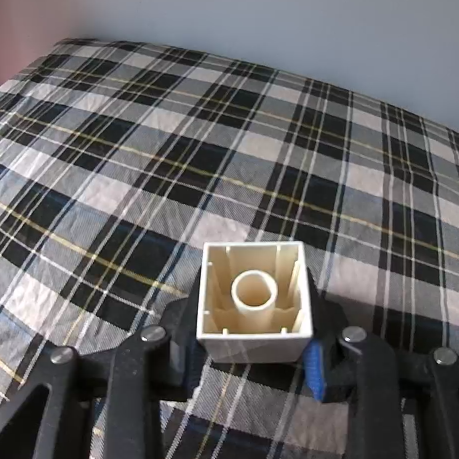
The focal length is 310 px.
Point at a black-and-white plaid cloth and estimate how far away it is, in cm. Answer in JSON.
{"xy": [66, 208], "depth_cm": 14.2}
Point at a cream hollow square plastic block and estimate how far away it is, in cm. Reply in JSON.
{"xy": [255, 317], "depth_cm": 8.5}
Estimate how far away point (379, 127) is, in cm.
22.2
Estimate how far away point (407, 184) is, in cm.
18.6
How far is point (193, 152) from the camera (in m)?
0.180
